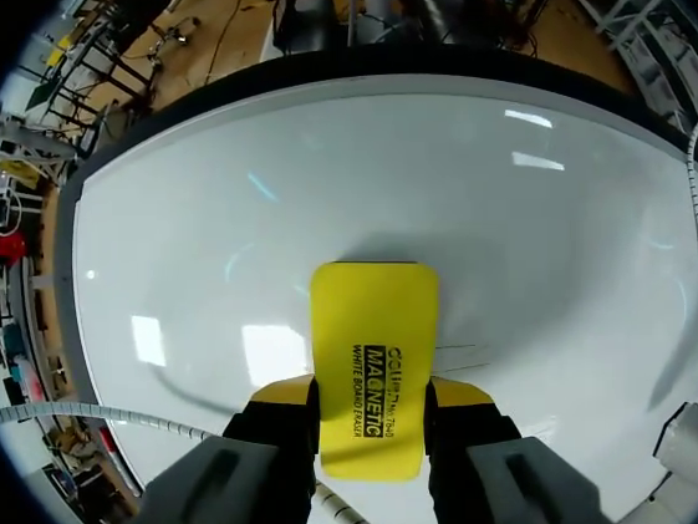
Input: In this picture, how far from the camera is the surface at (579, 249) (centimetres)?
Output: 10.6 centimetres
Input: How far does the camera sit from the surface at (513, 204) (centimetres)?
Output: 11.3 centimetres
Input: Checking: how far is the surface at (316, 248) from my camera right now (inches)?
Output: 5.1 inches
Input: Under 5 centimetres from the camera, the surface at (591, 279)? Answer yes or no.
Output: No
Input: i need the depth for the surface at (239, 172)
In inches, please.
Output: 5.4 inches
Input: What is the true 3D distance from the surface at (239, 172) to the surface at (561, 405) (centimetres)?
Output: 24.6 centimetres
